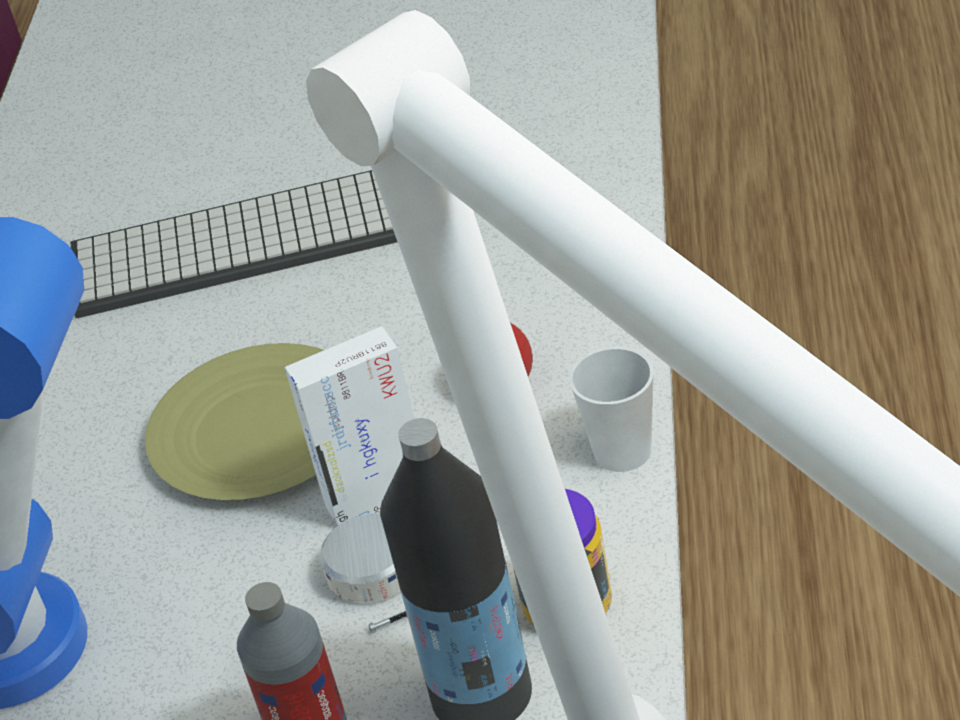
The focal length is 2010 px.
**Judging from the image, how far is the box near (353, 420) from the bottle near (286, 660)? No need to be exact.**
About 0.3 m

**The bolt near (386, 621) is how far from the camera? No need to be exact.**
About 1.8 m

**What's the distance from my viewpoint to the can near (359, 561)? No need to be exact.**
About 1.8 m

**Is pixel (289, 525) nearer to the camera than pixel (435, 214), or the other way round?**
Pixel (435, 214)

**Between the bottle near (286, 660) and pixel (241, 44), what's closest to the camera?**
The bottle near (286, 660)

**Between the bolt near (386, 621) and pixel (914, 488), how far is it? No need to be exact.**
About 0.9 m

